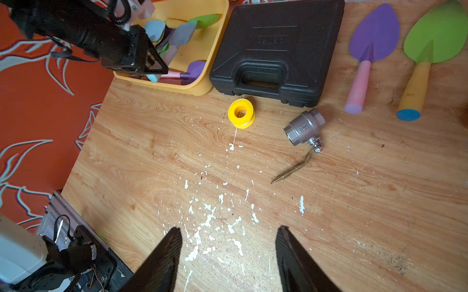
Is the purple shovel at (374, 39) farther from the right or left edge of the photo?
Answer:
Left.
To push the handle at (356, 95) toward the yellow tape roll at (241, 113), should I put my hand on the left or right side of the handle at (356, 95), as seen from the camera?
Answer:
Right.
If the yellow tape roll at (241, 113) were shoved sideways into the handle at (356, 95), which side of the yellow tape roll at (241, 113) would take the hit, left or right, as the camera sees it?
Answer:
Right.
